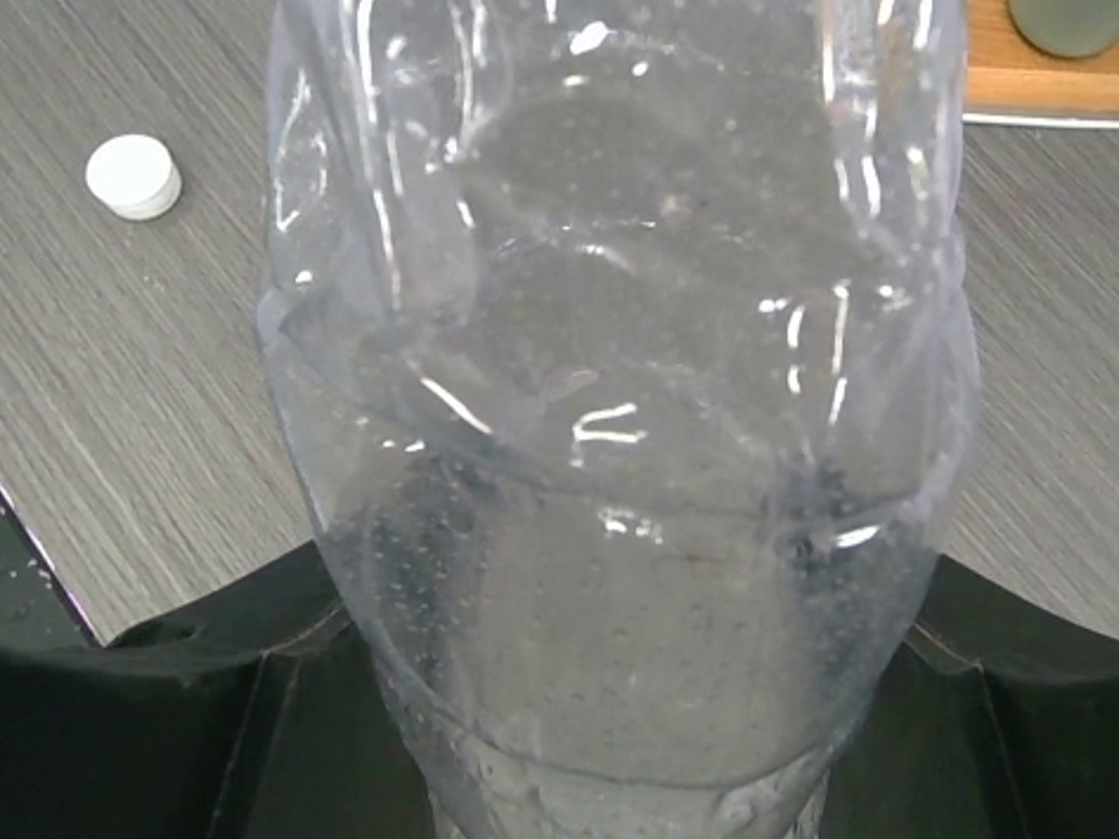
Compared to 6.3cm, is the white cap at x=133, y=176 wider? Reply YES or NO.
NO.
